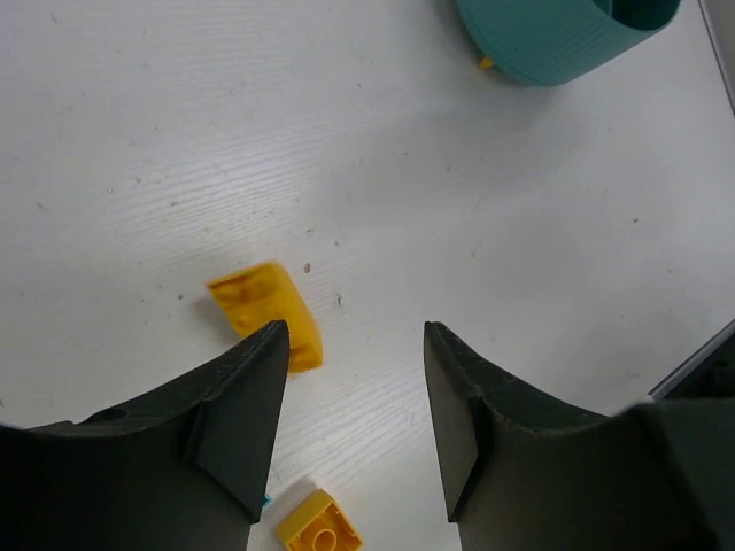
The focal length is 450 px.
**Question:** Relative to the gripper, which way, left or right in the camera view, is the yellow lego seen at x=256, y=295's sideways misalignment?
**Answer:** Left.

**Question:** Starting at the yellow lego seen at x=256, y=295 in the picture, which horizontal direction leads toward the teal cup seen at x=544, y=43, left or right?
**Answer:** Right.

**Question:** Would the teal cup seen at x=544, y=43 sit on the left once the photo is rotated through 180 degrees?
**Answer:** Yes.

**Question:** If this picture were rotated 90 degrees clockwise, which of the teal cup seen at x=544, y=43 or the yellow lego seen at x=256, y=295 would be further left?
**Answer:** The yellow lego.

